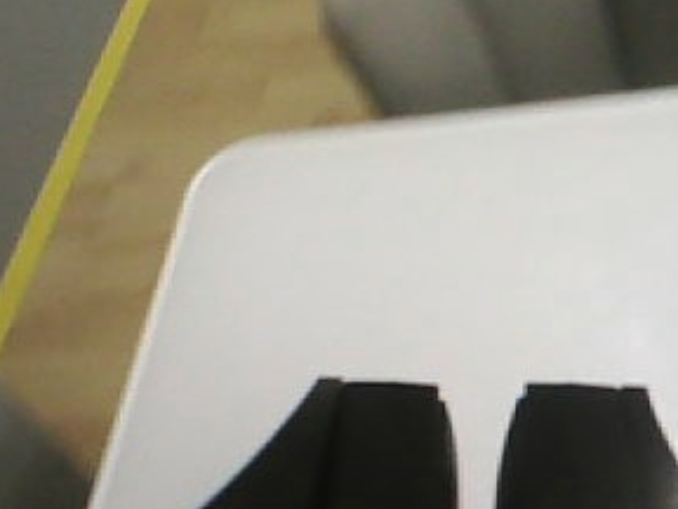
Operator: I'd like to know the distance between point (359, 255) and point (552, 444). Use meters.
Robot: 0.634 m
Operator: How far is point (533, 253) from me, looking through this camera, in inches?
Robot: 27.1 in
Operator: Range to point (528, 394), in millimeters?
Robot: 114 mm
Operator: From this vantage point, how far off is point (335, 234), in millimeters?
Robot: 756 mm
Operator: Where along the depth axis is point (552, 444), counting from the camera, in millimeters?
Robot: 104 mm
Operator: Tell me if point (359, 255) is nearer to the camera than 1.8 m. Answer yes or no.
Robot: yes
